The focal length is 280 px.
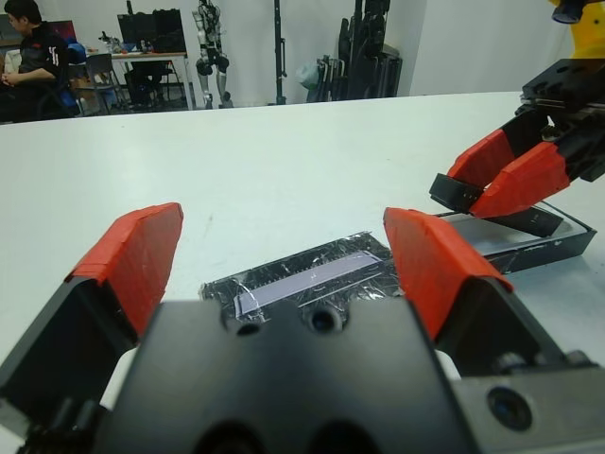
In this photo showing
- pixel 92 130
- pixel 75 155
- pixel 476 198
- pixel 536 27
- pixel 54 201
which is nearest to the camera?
pixel 476 198

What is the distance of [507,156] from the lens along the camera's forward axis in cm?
19.0

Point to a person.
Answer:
[37,48]

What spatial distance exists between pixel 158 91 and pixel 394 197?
2387 mm

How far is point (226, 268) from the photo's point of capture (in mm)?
197

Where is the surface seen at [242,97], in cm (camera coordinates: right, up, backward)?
(-27.2, 90.9, -184.4)

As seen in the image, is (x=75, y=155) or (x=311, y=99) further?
(x=311, y=99)

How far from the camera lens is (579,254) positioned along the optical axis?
0.207 m

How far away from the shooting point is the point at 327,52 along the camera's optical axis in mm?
1664

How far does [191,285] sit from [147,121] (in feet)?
1.385

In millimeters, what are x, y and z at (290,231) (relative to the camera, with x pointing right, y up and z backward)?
(5, 6, -232)

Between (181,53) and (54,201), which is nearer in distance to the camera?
(54,201)

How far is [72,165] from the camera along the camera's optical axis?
34.6 cm

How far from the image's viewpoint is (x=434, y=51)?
156.3cm

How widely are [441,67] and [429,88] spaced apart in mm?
116

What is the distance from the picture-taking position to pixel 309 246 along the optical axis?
217 millimetres

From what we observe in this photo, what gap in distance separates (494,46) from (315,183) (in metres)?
1.952

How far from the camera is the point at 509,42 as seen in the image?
4.989ft
